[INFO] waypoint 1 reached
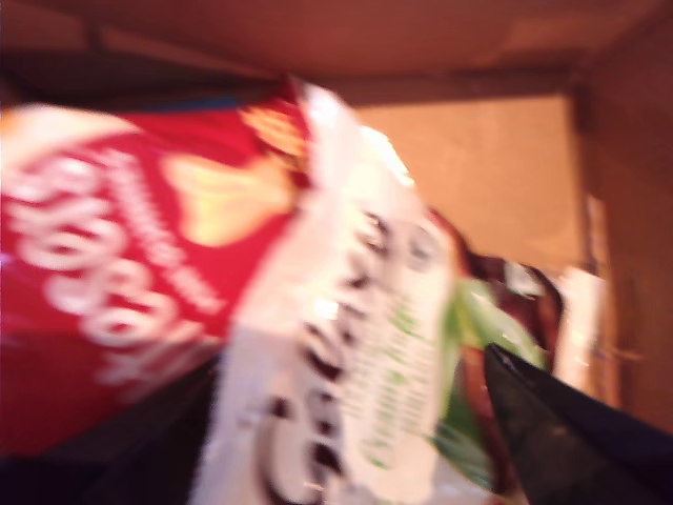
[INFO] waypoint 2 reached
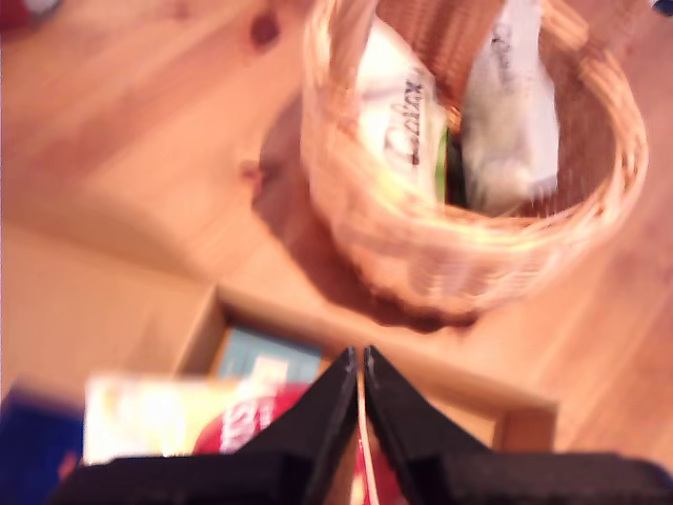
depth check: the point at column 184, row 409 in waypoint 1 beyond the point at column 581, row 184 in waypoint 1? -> no
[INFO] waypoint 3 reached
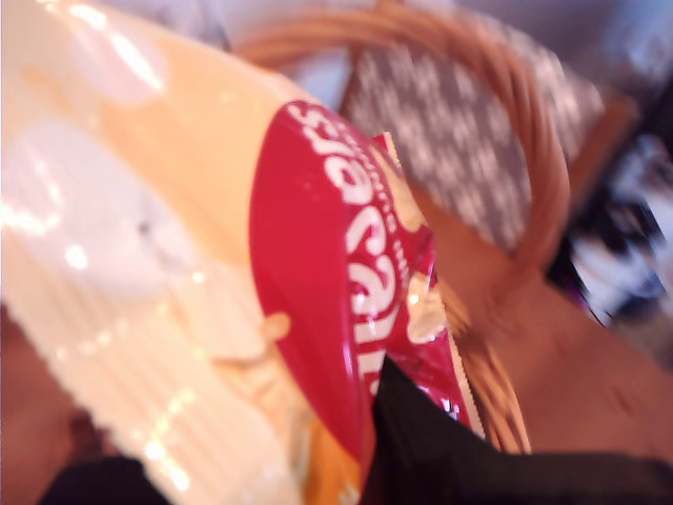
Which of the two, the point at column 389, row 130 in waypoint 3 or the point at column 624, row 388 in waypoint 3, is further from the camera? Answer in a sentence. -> Of the point at column 389, row 130 in waypoint 3 and the point at column 624, row 388 in waypoint 3, the camera is farther from the point at column 389, row 130 in waypoint 3.
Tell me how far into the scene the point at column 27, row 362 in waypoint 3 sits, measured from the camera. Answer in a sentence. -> The camera is separated from the point at column 27, row 362 in waypoint 3 by 31.5 cm.
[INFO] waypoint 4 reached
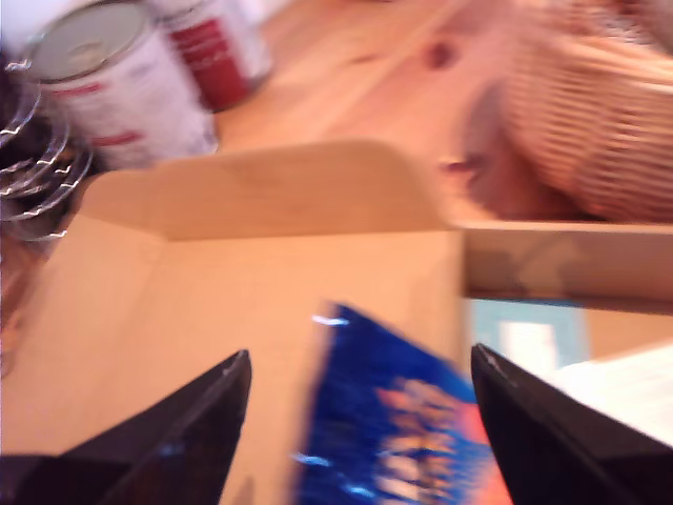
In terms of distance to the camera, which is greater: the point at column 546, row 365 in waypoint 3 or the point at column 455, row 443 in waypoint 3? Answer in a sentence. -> Checking the point at column 546, row 365 in waypoint 3 against the point at column 455, row 443 in waypoint 3, the farther from the camera turns out to be the point at column 546, row 365 in waypoint 3.
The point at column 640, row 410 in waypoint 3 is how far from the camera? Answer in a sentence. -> Seen from the camera, the point at column 640, row 410 in waypoint 3 lies at a depth of 39.0 cm.
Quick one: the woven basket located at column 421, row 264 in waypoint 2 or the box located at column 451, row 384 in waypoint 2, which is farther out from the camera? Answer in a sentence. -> For the box located at column 451, row 384 in waypoint 2 versus the woven basket located at column 421, row 264 in waypoint 2, the deeper object is the box.
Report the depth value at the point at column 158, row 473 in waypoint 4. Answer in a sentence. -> The point at column 158, row 473 in waypoint 4 has a depth from the camera of 8.4 cm.
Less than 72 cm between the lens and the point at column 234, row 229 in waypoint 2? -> yes
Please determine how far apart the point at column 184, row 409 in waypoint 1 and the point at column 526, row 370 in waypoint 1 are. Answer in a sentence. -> The actual distance between the point at column 184, row 409 in waypoint 1 and the point at column 526, row 370 in waypoint 1 is close to 7.7 cm.
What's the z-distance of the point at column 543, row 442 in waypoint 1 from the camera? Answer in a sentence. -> The camera's distance to the point at column 543, row 442 in waypoint 1 comes out to 10.0 cm.
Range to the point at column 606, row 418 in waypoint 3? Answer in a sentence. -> From where the picture was taken, the point at column 606, row 418 in waypoint 3 is about 37.8 cm away.
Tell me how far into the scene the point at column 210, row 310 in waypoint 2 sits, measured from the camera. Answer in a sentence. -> The range from the camera to the point at column 210, row 310 in waypoint 2 is 26.2 cm.
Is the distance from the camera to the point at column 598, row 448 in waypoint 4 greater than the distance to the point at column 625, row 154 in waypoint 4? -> no
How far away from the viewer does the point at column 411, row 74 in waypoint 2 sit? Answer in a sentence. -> The camera's distance to the point at column 411, row 74 in waypoint 2 comes out to 29.8 cm.
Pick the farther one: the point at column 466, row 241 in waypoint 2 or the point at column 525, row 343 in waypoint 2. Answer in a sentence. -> Seen from the camera, of the point at column 466, row 241 in waypoint 2 and the point at column 525, row 343 in waypoint 2 the further one is the point at column 525, row 343 in waypoint 2.
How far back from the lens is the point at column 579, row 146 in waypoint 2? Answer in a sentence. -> The depth of the point at column 579, row 146 in waypoint 2 is 29.3 cm.
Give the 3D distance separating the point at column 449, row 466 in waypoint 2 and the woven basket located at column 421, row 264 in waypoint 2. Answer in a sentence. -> From the point at column 449, row 466 in waypoint 2 to the woven basket located at column 421, row 264 in waypoint 2 it is 20.5 cm.
